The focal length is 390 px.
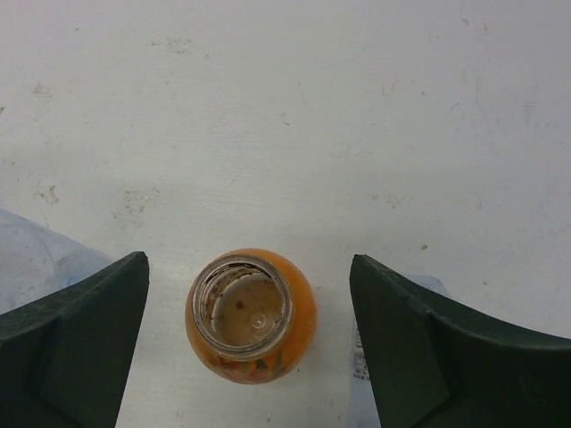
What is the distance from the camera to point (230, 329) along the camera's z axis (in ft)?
0.48

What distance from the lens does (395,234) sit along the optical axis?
0.27 m

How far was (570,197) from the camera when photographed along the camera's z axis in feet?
0.91

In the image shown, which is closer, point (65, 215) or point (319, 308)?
point (319, 308)

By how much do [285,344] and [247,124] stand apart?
0.19 m

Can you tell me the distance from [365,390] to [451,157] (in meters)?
0.17

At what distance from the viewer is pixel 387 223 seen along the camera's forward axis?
0.27 m

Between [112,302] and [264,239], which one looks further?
[264,239]

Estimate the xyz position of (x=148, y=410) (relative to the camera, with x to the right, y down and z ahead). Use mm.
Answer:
(-84, 120, 230)

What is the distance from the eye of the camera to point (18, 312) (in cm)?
8.2

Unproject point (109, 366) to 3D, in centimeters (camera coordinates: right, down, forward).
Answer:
(-5.0, 4.4, 10.7)

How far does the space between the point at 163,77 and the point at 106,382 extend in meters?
0.26

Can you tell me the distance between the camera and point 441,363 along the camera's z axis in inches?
3.17

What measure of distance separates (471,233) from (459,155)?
0.06m

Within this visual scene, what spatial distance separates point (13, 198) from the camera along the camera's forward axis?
0.903ft

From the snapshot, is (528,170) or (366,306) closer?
(366,306)

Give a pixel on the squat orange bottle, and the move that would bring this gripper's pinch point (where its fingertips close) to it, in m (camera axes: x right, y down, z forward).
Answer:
(251,313), offset (0.001, 0.020, -0.002)

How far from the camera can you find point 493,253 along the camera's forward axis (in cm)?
26.3
